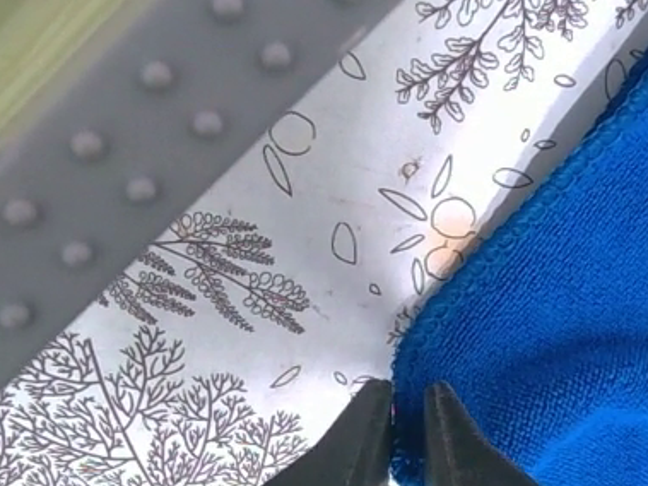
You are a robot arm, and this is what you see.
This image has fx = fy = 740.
Input: I'd like the distance from the camera to the point at [260, 314]. Report lengths in inches. Answer in a sentence.
Output: The point at [260, 314] sits about 5.9 inches away.
Input: quick q: the point at [450, 283] under 4 inches from the cam?
Output: nope
Input: What's the range from the camera to the point at [435, 461], in inches? Answer in a sentence.
Output: I'd say 3.9 inches.
Input: what's the gap in depth from the point at [19, 0] to the point at [312, 302]
Report lengths in inches. Tell me briefly.
Output: 1.2 inches more distance.
